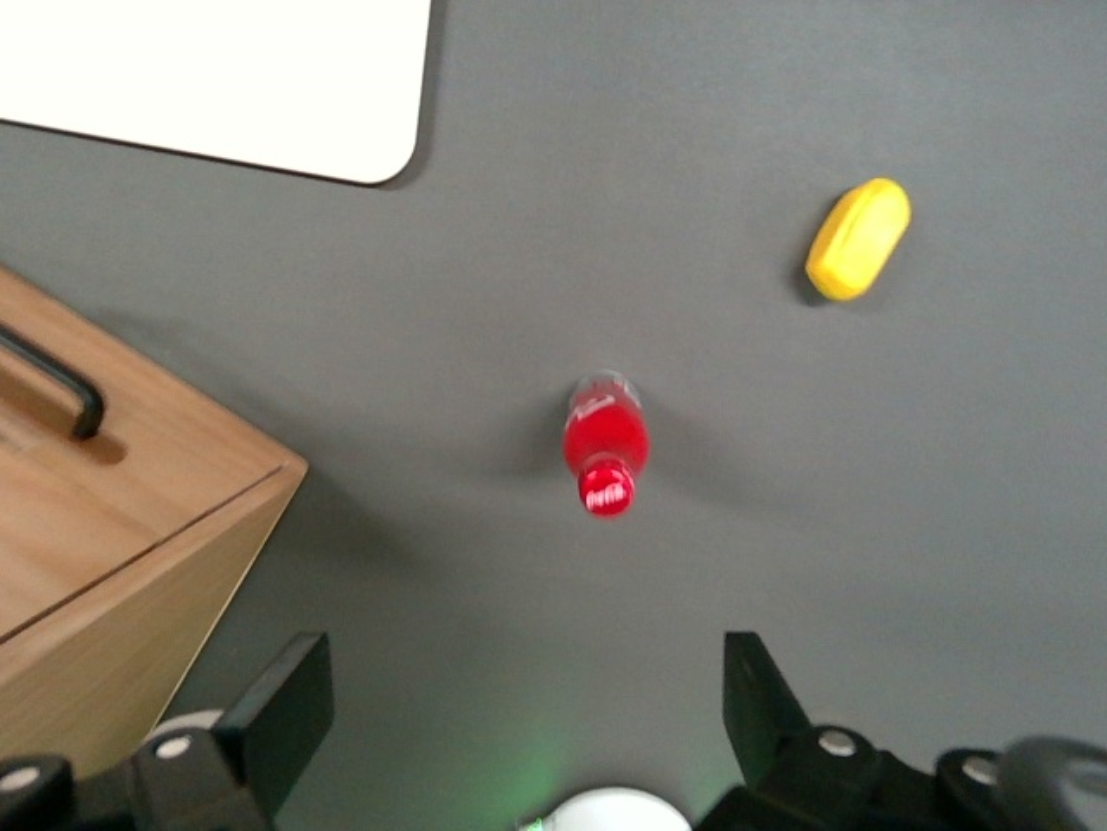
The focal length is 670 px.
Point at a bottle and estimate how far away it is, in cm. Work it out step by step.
Location: (606, 445)
Endpoints: (563, 444), (647, 444)
Apparent size = 647 - 563 = 84 px
Physical size ≈ 5.0 cm
Depth = focal length * physical size / apparent size = 670 * 5.0 / 84 = 39.9 cm
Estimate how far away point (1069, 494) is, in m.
0.50
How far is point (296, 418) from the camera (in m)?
0.52
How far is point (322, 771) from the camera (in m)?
0.60
